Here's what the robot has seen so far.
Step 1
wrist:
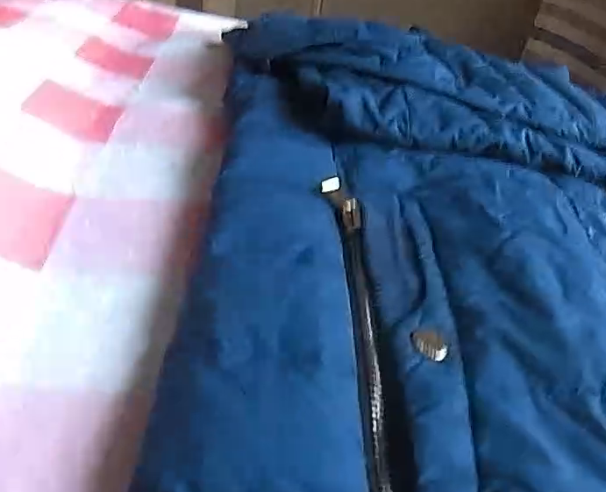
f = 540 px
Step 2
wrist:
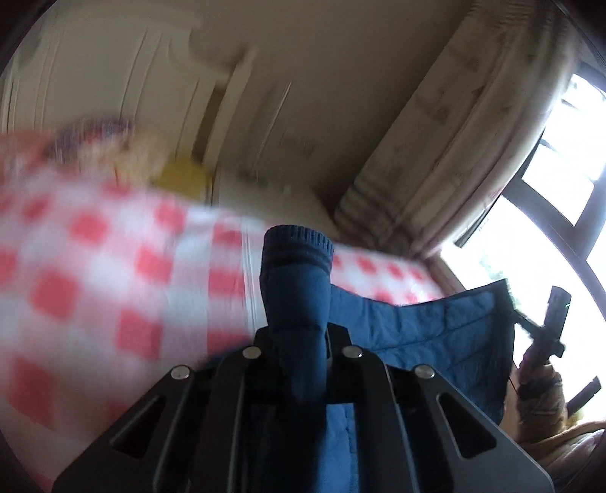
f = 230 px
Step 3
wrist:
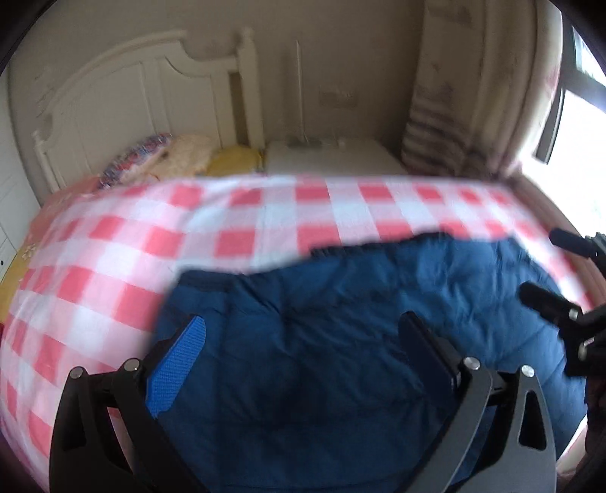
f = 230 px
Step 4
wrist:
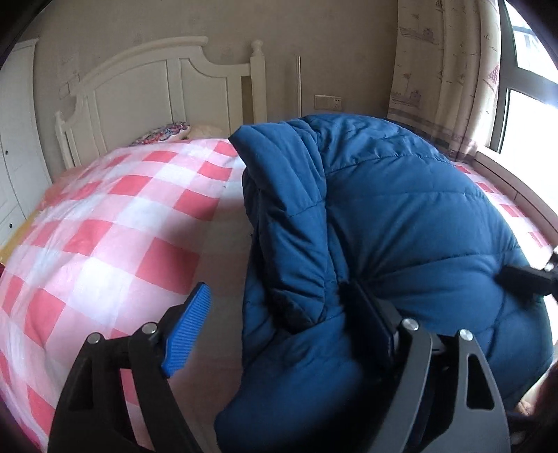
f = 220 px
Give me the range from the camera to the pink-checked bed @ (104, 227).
Approx. 18.7 cm
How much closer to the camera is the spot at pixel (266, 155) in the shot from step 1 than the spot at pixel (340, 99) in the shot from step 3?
62.3 cm
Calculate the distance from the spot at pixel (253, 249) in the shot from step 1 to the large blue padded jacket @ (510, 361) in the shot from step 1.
Approx. 9.6 cm
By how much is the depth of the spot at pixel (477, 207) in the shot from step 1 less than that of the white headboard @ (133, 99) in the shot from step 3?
45.0 cm
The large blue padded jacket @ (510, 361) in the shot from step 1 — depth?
Approx. 16.2 cm
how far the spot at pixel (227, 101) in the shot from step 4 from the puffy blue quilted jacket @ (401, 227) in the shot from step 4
Approx. 110.5 cm
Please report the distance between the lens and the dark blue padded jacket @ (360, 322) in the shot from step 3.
Approx. 16.7 cm
